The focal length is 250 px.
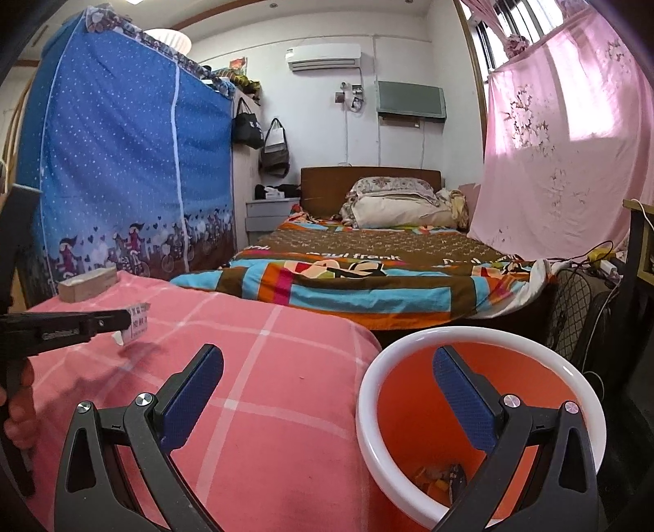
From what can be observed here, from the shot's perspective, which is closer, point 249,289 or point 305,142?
point 249,289

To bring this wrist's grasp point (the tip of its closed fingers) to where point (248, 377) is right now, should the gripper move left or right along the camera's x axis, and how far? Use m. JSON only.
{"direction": "left", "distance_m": 0.063}

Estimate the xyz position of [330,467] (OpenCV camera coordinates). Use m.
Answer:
(0.004, 0.125, 0.127)

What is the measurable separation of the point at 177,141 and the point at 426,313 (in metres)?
1.376

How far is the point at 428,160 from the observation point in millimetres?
2230

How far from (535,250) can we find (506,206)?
0.376 m

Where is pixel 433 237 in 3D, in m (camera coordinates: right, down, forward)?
(0.685, -0.227, 1.470)

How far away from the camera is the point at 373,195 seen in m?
1.899

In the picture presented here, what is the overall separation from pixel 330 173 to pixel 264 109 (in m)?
1.081

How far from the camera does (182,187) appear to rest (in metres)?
1.126

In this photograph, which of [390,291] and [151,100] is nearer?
[390,291]

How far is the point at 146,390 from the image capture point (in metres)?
0.144

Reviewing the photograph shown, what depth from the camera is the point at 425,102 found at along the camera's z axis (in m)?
1.966

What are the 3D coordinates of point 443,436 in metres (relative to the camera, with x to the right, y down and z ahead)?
(0.188, 0.257, 0.303)

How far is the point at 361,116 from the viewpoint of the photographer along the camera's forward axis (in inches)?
86.21

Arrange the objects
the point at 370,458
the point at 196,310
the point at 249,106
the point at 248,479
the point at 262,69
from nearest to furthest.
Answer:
the point at 248,479 → the point at 370,458 → the point at 196,310 → the point at 249,106 → the point at 262,69

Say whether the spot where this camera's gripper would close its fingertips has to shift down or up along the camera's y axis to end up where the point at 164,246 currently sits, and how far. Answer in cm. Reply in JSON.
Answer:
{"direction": "up", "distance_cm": 16.7}

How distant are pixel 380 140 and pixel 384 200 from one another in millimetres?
877

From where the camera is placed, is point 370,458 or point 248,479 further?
point 370,458

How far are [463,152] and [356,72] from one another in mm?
1419

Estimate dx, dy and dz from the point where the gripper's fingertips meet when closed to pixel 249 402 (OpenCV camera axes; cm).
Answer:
(-5.5, 5.7, 3.0)

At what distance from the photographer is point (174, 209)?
107.6cm

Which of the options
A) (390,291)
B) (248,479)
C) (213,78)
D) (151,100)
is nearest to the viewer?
(248,479)

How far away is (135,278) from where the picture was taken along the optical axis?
0.387m

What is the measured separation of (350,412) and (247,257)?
0.849 m

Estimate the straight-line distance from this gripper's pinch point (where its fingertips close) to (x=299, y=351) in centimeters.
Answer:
11.2

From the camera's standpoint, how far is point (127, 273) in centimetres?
40.3
